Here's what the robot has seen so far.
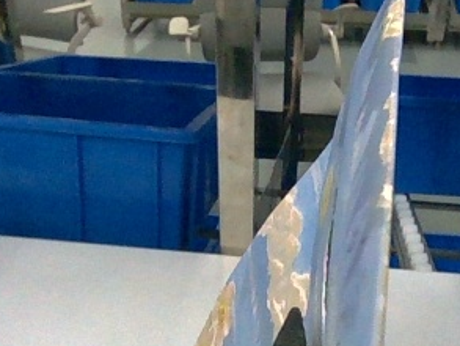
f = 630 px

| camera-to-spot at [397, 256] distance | 0.922m |
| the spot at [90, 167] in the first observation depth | 0.767m |
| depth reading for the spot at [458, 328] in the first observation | 0.584m |
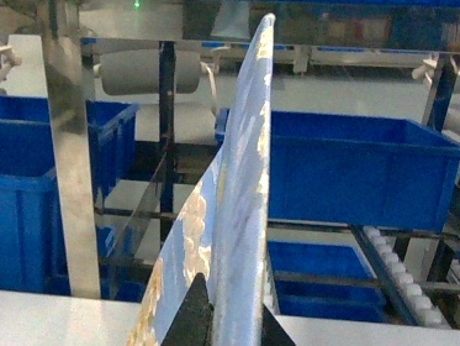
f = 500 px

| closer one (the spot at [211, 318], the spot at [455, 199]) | the spot at [211, 318] |
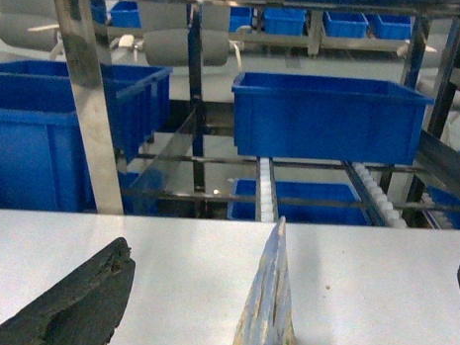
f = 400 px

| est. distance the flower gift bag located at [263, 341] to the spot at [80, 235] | 0.364m |
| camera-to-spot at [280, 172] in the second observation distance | 0.974m |
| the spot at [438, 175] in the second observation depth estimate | 0.986m |
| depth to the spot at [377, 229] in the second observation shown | 0.998m |
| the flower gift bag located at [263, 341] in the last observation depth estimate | 0.229m |
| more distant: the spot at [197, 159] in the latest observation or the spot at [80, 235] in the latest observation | the spot at [197, 159] in the latest observation |
